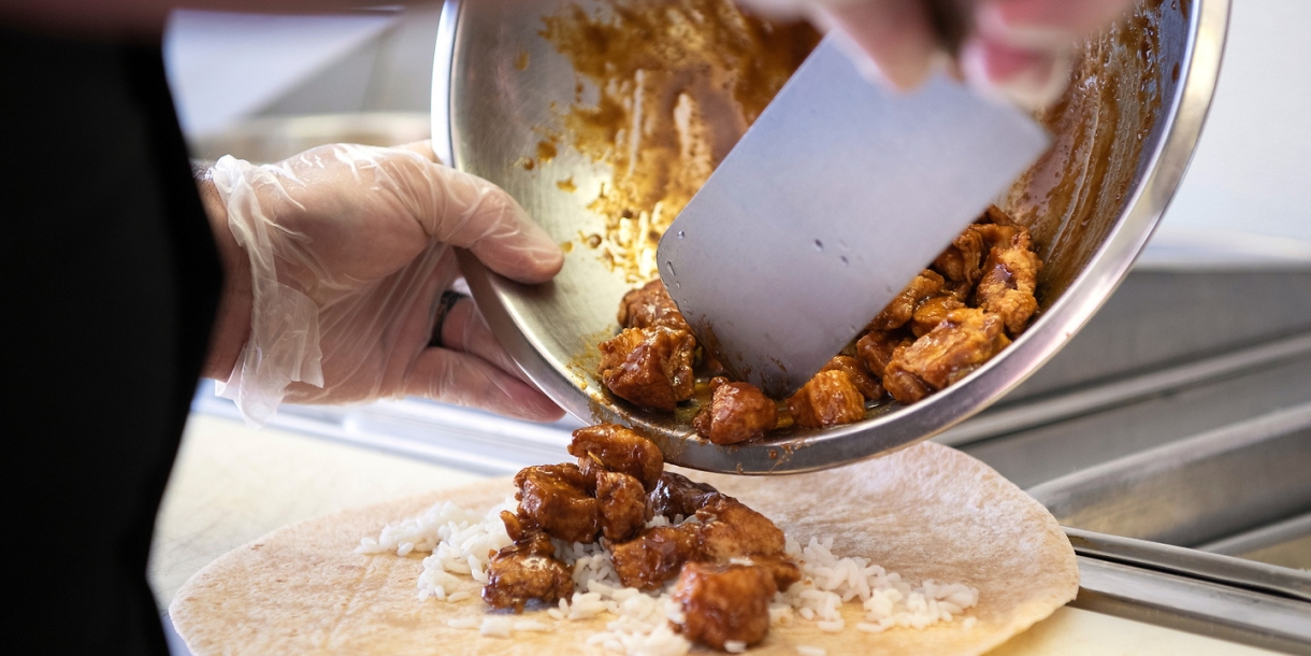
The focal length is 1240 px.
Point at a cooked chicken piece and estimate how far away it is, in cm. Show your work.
Position in the image: (946, 355)
Edges: (888, 388), (1000, 319)
Span in the image = sqrt((1000 - 888)^2 + (388 - 319)^2) = 132 px
Actual span: about 4.2 cm
Distance from the camera = focal length * actual span / span in the image = 1240 * 4.2 / 132 = 39.5 cm
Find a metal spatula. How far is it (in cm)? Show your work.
Position in the image: (833, 213)
Edges: (691, 326), (979, 97)
Span in the image = sqrt((979 - 691)^2 + (326 - 97)^2) = 368 px
Actual span: about 11.6 cm
Distance from the camera = focal length * actual span / span in the image = 1240 * 11.6 / 368 = 39.1 cm
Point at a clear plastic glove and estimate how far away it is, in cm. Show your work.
Position in the image: (373, 280)
Edges: (220, 245), (546, 280)
Span in the image = sqrt((546 - 220)^2 + (280 - 245)^2) = 328 px
Actual span: about 12.3 cm
Distance from the camera = focal length * actual span / span in the image = 1240 * 12.3 / 328 = 46.5 cm
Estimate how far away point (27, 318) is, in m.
0.32
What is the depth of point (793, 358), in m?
0.42
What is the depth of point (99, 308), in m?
0.33
